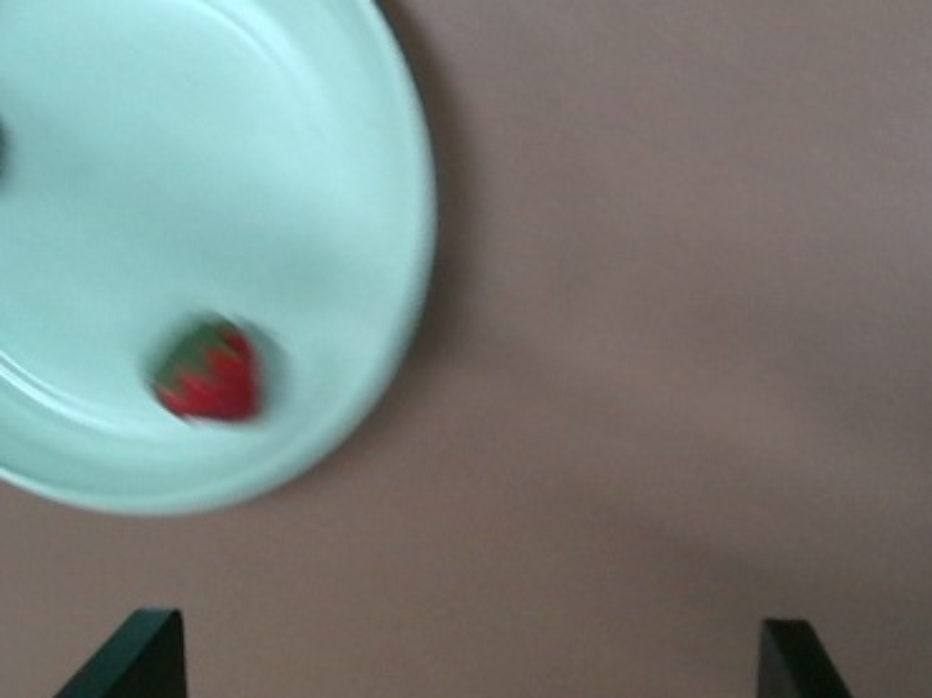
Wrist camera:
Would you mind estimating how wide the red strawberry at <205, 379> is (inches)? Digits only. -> 1.2
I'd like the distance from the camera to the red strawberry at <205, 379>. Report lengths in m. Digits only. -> 0.289
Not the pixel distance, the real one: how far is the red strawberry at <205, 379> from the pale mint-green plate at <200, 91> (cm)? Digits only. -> 8.7
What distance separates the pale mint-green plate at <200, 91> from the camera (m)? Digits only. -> 0.295
